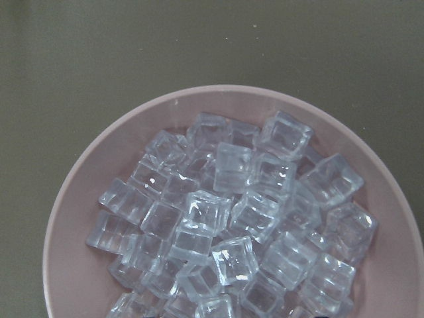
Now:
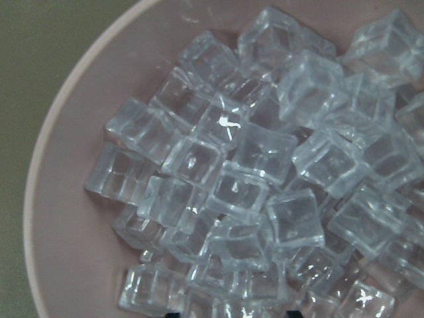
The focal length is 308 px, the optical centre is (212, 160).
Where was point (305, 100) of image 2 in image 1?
[233, 173]
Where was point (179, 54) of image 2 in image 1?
[146, 146]
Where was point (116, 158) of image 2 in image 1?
[108, 220]
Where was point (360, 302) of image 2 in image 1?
out of view
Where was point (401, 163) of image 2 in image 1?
[308, 216]
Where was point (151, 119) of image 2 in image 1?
[127, 193]
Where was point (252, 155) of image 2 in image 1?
[200, 213]
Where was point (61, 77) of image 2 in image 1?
[78, 157]
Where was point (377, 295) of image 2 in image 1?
out of view
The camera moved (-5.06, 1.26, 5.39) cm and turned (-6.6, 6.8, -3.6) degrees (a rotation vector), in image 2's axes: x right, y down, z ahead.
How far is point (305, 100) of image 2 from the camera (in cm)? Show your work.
Same point in image 1: (233, 173)
Lens distortion: small
Without the rotation = (233, 173) rotated by (6.6, -6.8, 3.6) degrees = (197, 138)
Parallax in x = 197 − 305 = -108 px
Pixels from centre = 197 − 212 = -15 px
Depth = (focal length × move right − pixels from centre × move ahead) / parallax = (308 × (-5.06) − (-15) × 5.39) / (-108) = (-1558.48 − (-80.85)) / (-108) = -1477.63 / (-108) = 13.7 cm
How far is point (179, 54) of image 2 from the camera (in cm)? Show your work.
Same point in image 1: (146, 146)
Lens distortion: small
Without the rotation = (146, 146) rotated by (6.6, -6.8, 3.6) degrees = (108, 103)
Parallax in x = 108 − 179 = -71 px
Pixels from centre = 108 − 212 = -104 px
Depth = (focal length × move right − pixels from centre × move ahead) / parallax = (308 × (-5.06) − (-104) × 5.39) / (-71) = (-1558.48 − (-560.56)) / (-71) = -997.92 / (-71) = 14.1 cm
